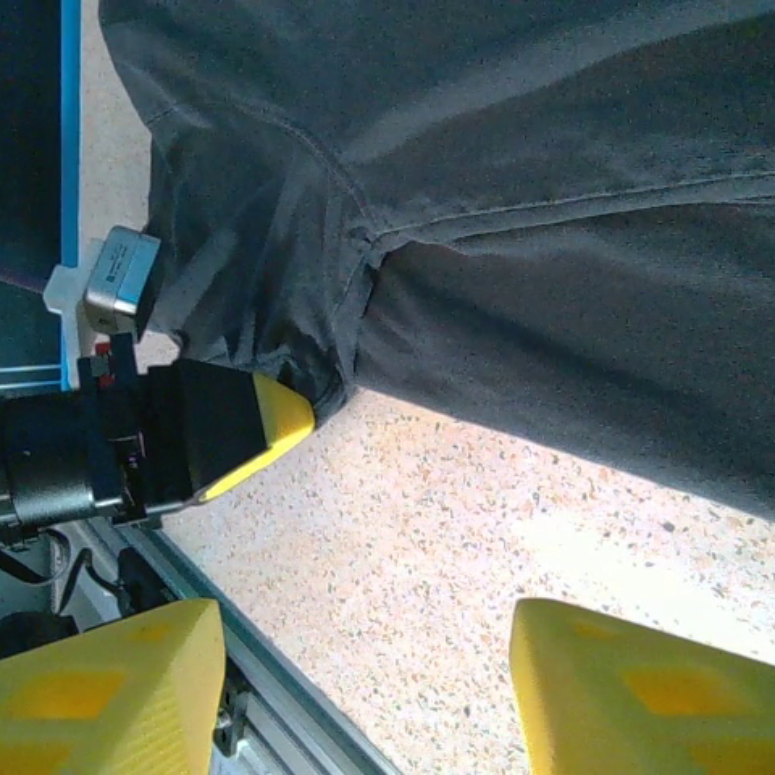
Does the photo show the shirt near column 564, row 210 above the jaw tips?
yes
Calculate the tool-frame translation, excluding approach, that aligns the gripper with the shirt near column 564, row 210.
7.1 centimeters right; 3.2 centimeters up
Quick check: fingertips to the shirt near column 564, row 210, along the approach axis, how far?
roughly 16.0 centimeters
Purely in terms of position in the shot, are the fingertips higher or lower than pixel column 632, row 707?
higher
